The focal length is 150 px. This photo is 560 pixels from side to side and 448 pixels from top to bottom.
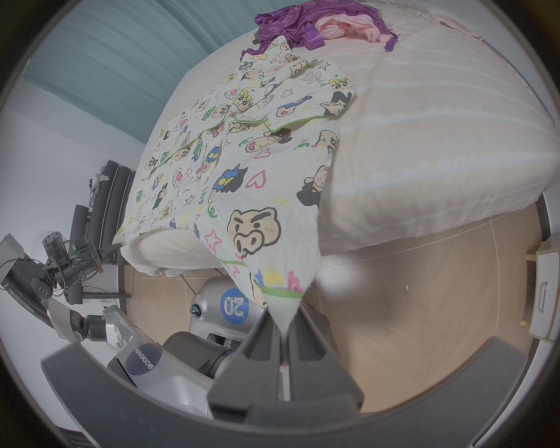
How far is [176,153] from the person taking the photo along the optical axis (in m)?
0.310

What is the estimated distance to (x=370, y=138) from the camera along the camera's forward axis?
144 millimetres

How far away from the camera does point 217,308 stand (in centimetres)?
37.6

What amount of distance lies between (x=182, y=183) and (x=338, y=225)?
282mm

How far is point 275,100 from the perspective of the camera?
0.671 feet

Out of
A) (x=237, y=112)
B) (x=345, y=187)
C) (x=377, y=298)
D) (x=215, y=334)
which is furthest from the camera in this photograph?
(x=377, y=298)

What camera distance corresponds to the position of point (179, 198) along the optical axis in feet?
0.759

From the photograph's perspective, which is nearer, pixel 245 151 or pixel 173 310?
pixel 245 151

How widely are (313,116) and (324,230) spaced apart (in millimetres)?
136

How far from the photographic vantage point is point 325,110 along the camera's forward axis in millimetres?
151

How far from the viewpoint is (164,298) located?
2.892 feet

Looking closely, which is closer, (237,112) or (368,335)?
(237,112)

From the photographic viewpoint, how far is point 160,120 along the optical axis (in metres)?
0.575

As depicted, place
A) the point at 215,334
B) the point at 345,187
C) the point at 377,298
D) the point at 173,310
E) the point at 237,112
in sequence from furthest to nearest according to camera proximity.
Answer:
the point at 173,310 > the point at 377,298 > the point at 215,334 > the point at 237,112 > the point at 345,187

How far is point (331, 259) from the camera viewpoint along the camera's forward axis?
1.764 feet

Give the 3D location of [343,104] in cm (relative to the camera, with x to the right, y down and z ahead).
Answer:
(8.1, -15.3, 15.3)

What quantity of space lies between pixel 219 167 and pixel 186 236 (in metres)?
0.136

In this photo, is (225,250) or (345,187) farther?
(345,187)

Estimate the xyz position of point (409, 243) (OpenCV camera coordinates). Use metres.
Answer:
(0.465, 0.069, 0.437)

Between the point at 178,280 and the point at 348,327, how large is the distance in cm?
99.6

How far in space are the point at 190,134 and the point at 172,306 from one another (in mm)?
1083

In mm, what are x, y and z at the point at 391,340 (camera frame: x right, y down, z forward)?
(395, 410, 370)

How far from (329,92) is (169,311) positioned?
135.1 cm
